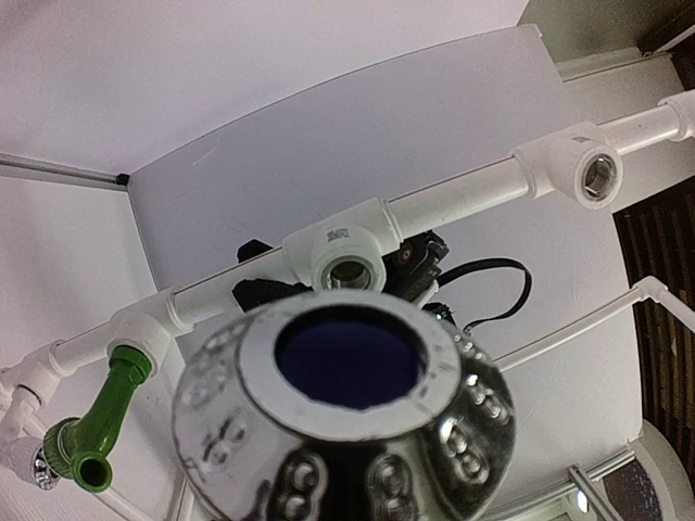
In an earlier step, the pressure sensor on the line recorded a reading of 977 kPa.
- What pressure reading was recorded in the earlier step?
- The recorded pressure reading was 977 kPa.
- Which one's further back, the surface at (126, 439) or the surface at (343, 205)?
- the surface at (343, 205)
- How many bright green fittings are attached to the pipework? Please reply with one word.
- One
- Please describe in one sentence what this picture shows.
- The picture shows a tilted view of white plastic pipes with tee fittings and a coloured attachment in front of pale panels, with a shiny, rounded metallic object with a dark round top in the foreground.
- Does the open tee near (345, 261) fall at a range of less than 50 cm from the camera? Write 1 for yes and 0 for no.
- 1
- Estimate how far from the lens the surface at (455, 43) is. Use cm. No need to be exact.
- 66 cm
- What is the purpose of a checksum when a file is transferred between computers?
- A checksum is used to detect whether the file was altered or corrupted during the transfer.
